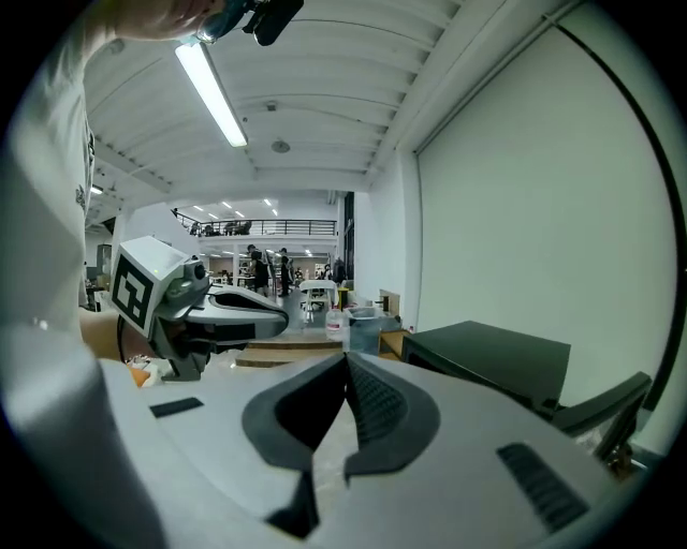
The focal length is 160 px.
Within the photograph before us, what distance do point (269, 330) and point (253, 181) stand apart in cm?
318.2

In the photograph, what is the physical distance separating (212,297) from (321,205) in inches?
271.75

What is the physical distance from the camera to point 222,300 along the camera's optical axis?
0.564 feet

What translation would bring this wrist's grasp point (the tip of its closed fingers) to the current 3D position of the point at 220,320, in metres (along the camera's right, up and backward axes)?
(-0.115, 0.009, -0.027)

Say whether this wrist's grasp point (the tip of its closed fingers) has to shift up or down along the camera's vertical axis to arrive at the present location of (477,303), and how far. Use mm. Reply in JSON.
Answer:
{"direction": "down", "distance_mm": 147}

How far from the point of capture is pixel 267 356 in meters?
2.046

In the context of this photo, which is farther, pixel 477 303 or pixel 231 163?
pixel 231 163

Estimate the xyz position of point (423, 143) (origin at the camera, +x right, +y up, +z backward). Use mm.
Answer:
(834, 1412, -1361)

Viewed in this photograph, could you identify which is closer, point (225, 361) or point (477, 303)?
point (477, 303)

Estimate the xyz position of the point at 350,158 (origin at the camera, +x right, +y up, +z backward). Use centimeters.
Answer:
(7.7, 179.6, -218.9)

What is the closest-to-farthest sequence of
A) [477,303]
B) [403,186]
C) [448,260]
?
[477,303], [448,260], [403,186]

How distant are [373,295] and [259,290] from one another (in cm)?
388.7

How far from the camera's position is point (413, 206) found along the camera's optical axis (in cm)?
155.7

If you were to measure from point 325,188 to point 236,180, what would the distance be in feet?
5.316

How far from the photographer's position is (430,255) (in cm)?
144.2

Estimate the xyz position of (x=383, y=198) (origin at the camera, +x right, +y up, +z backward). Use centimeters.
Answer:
(52.7, 104.7, -209.3)

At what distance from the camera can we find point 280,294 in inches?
234.75

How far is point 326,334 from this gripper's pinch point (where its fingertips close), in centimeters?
260.3

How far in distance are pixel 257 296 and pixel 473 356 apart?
1.469 ft

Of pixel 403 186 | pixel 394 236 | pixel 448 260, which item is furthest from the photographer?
pixel 394 236

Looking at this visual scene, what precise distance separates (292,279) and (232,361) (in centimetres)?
431.7

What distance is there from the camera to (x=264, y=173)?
2.378m

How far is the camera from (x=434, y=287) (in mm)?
1385

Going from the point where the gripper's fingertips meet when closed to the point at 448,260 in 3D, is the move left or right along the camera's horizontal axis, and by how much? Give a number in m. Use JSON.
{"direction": "right", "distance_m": 0.858}

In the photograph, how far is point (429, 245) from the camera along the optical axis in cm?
145.4

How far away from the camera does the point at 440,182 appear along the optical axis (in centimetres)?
124.2
